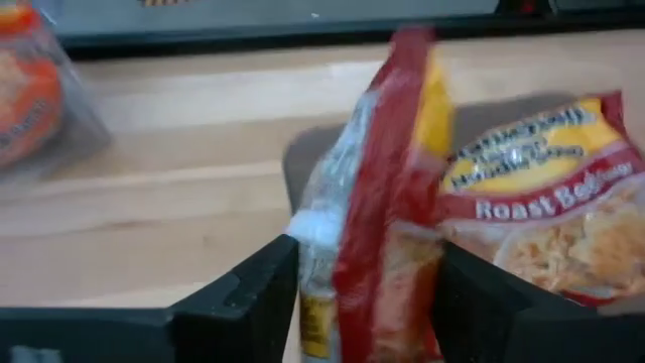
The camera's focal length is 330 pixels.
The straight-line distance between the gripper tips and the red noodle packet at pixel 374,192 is 3.0 centimeters.
